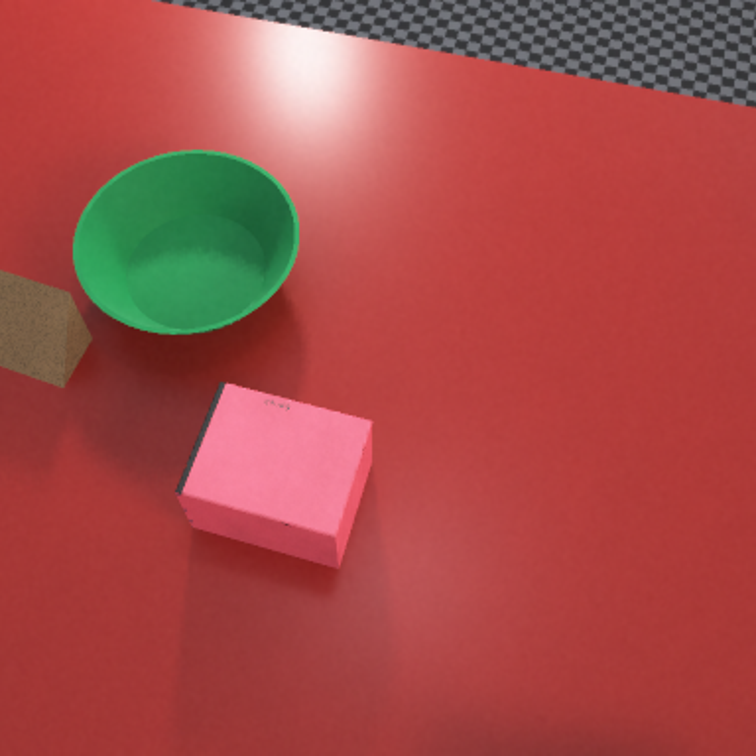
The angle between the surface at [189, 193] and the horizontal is 59°.
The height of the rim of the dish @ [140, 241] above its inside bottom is 30 mm.
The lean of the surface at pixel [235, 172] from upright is 32°.
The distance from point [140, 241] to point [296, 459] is 183 mm.
